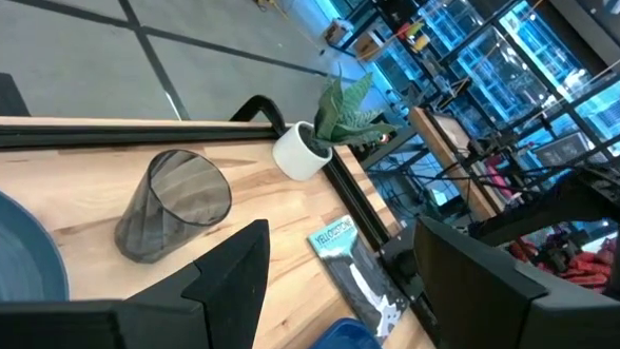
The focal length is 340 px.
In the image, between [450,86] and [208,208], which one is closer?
[208,208]

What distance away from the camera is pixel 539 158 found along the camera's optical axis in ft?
9.61

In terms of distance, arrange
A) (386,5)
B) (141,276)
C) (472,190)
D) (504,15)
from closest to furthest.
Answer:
1. (141,276)
2. (472,190)
3. (504,15)
4. (386,5)

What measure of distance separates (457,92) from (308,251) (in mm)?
4122

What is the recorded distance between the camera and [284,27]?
12.710 ft

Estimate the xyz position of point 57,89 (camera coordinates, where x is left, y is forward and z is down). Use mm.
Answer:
(1038, 1388, -351)

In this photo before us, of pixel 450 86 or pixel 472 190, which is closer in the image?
pixel 472 190

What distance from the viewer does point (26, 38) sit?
1421 mm

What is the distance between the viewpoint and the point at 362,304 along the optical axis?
1.970 feet

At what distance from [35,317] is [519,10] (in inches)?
195.38

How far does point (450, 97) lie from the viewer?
415.4 cm

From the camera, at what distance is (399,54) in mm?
4591

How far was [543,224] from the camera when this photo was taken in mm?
556

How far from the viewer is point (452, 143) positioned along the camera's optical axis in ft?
6.56

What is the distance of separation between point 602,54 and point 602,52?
22 mm

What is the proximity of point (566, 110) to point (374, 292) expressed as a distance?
13.771 ft

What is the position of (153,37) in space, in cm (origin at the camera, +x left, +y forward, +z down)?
(95.0, 205.4, -83.1)
